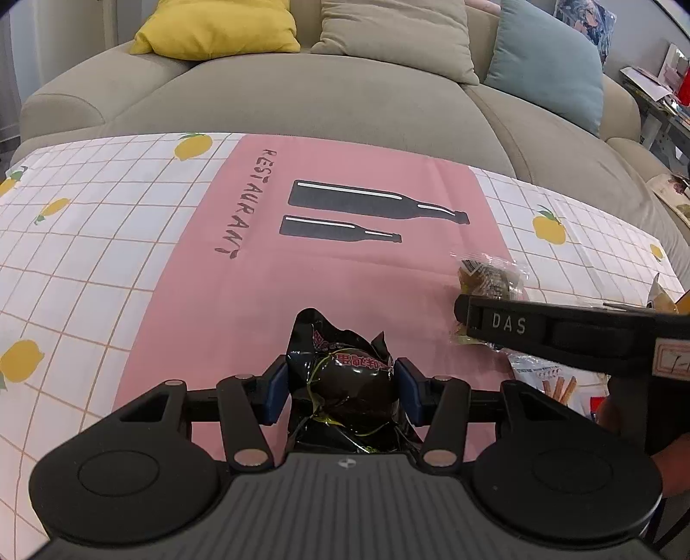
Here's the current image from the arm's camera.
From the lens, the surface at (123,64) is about 45 cm away.
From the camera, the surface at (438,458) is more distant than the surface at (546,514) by 2 cm.
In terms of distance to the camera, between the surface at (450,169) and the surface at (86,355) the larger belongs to the surface at (450,169).
